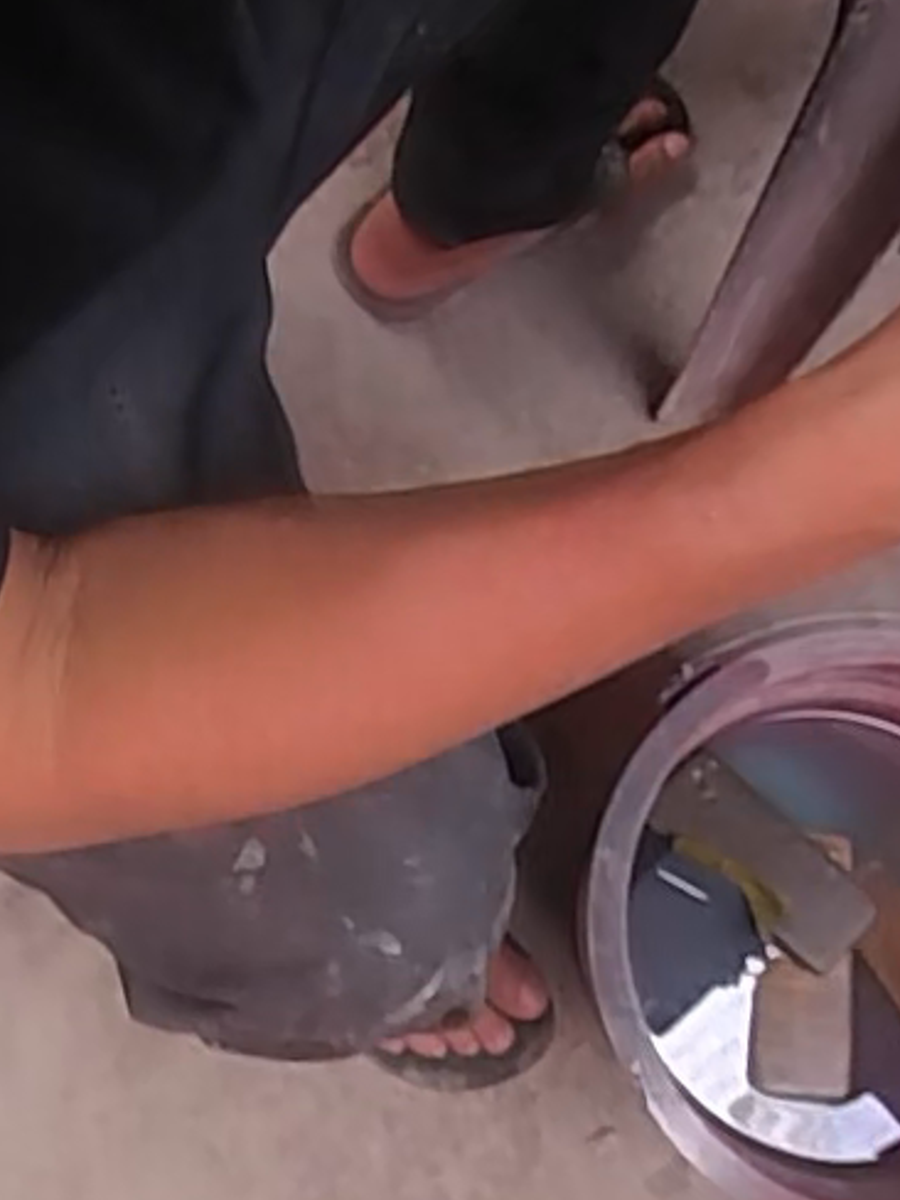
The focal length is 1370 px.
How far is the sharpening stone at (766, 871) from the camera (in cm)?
70.4
